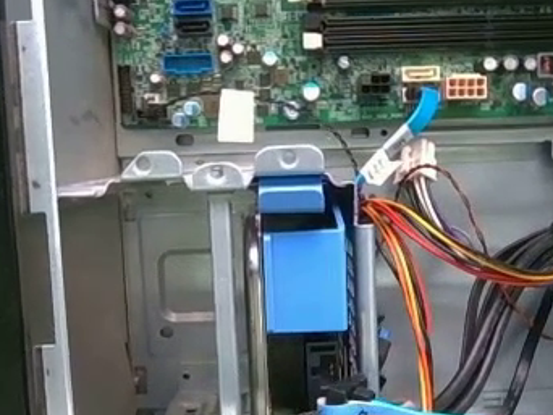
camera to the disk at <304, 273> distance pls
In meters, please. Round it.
0.16 meters.
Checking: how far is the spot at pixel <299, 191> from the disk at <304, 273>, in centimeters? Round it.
2 centimeters.
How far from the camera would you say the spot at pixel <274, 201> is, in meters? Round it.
0.16 meters.
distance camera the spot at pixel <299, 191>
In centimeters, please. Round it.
16 centimeters.
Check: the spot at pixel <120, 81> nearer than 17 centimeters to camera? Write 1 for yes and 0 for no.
0
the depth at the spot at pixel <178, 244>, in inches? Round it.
13 inches.
